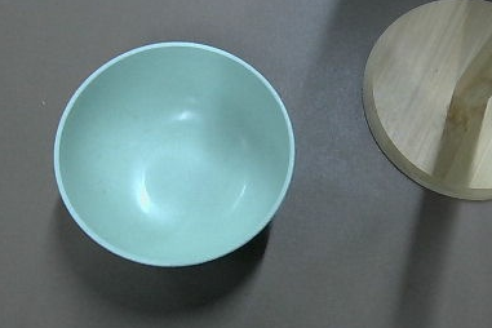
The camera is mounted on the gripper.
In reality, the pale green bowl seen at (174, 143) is 13.3 cm wide.
